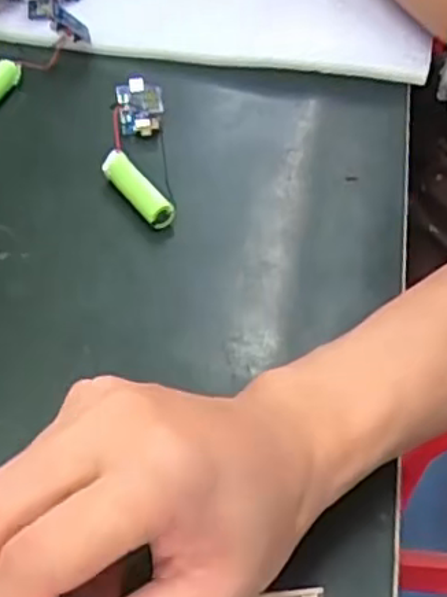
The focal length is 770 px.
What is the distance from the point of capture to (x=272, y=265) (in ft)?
1.240

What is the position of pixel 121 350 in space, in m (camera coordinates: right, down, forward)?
(-0.045, 0.023, 0.339)

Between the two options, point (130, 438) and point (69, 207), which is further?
point (69, 207)

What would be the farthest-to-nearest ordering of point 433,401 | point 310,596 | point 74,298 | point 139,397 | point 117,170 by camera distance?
1. point 117,170
2. point 74,298
3. point 433,401
4. point 310,596
5. point 139,397

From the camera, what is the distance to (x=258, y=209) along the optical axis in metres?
0.403

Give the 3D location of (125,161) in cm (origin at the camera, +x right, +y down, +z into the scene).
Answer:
(-5.1, -7.0, 40.4)

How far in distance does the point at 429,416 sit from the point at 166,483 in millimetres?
129

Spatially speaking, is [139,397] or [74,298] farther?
[74,298]

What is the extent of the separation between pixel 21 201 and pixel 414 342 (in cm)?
22.3

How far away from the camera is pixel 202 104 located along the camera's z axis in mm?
457

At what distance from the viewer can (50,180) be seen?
423 millimetres

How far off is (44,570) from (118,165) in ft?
0.857

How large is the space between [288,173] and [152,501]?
0.266 meters

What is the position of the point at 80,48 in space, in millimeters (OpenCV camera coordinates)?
(-90, -155, 496)

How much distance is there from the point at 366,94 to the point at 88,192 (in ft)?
0.576

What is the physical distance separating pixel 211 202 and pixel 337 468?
0.630 feet

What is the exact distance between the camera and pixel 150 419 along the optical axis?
20.0 centimetres

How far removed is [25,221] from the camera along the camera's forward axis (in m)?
0.397

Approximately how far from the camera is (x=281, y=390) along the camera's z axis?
0.265 m

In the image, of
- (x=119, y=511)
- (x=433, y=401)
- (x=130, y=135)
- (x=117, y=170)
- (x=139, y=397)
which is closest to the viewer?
(x=119, y=511)

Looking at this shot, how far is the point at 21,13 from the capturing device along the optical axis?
0.511 metres

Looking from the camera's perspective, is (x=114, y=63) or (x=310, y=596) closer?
(x=310, y=596)

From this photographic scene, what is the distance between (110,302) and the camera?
0.364 meters
